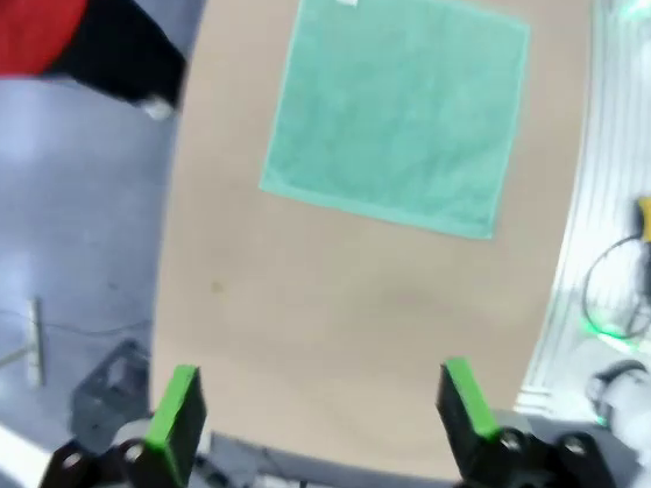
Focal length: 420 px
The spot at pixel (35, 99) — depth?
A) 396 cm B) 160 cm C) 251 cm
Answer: B)
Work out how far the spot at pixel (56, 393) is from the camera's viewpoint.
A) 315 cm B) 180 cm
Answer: B)
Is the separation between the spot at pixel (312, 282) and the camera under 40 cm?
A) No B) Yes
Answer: A)
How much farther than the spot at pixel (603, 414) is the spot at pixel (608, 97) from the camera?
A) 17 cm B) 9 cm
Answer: B)
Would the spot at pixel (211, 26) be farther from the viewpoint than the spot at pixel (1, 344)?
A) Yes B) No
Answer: B)
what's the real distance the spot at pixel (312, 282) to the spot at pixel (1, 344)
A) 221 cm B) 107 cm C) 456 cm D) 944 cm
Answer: A)
